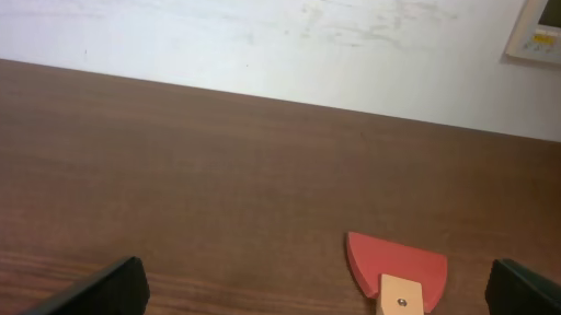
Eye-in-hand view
- Which way is the orange scraper @ (400, 271) from the gripper, left or right?
- right
- Tell me whether the jaws would still fall short of the orange scraper @ (400, 271) once pushed 33 centimetres along their axis.
- no
